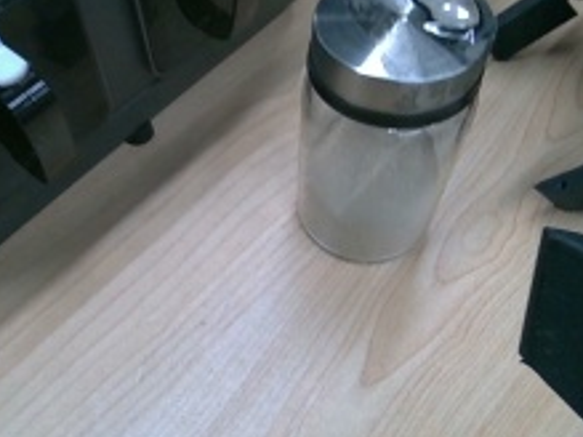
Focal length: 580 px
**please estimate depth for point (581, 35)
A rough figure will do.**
Roughly 32 cm.

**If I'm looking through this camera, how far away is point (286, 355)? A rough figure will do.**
Roughly 23 cm.

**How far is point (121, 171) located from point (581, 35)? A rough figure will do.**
Roughly 24 cm.

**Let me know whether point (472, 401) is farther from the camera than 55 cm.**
Nope.

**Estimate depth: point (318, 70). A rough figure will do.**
Roughly 18 cm.

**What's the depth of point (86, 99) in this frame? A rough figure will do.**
Roughly 22 cm.

